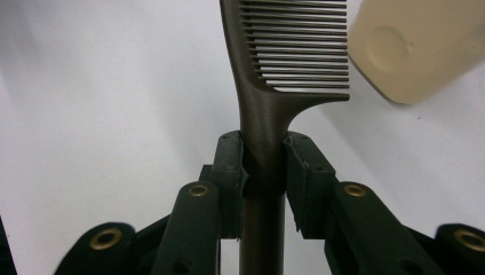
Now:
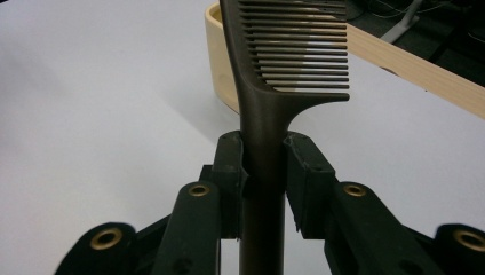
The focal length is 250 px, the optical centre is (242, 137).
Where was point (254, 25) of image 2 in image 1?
moved
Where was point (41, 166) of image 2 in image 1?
[113, 110]
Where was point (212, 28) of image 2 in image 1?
out of view
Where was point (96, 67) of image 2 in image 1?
out of view
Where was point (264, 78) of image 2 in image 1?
moved
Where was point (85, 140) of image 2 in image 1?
[164, 84]
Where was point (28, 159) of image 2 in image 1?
[98, 98]
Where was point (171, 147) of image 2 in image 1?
hidden
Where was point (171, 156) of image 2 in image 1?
hidden
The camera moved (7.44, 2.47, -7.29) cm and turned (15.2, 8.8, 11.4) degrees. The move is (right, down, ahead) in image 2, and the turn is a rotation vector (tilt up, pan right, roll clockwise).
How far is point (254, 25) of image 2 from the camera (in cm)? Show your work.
Match in image 1: it moved, so can't triangulate
Depth by eye ≈ 8.3 cm
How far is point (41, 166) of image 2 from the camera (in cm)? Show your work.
Match in image 1: (113, 110)
Lens distortion: small
With the camera's turn undone = (113, 110) rotated by (-15.2, -8.8, -11.4) degrees = (60, 211)
Shift in y = 211 − 166 = 45 px
Pixels from centre = 211 − 137 = 74 px
Depth = (focal length × move down − pixels from centre × move ahead) / shift = (250 × 2.47 − 74 × (-7.29)) / 45 = (617.5 − (-539.46)) / 45 = 1156.96 / 45 = 25.7 cm
